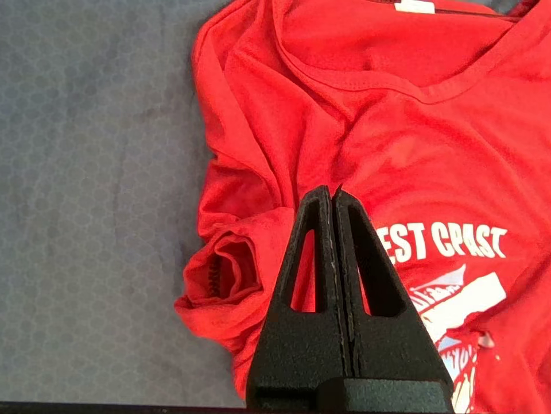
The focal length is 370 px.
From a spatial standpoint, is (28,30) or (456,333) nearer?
(28,30)

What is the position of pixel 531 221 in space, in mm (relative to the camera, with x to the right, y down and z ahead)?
(203, 12, 279)

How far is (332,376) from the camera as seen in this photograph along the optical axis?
0.233 feet

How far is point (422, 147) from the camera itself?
0.250 m

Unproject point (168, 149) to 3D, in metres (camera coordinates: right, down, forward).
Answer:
(-0.059, -0.032, 0.210)

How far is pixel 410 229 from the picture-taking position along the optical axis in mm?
244

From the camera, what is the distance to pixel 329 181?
0.752 feet

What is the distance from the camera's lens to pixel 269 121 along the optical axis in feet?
0.720

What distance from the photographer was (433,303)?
0.246m

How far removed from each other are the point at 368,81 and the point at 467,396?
0.749 feet

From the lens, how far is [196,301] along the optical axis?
0.192m

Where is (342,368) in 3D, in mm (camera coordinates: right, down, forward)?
(13, 32, 73)

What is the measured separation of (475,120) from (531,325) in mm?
167

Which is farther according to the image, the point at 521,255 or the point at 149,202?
the point at 521,255

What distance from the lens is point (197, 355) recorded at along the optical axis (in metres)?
0.214

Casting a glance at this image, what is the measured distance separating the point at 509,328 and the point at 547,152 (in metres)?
0.143

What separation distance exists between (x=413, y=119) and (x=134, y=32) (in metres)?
0.178

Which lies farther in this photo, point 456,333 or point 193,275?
point 456,333

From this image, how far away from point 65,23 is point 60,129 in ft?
0.185

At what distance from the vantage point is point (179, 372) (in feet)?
0.697

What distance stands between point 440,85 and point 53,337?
0.940ft
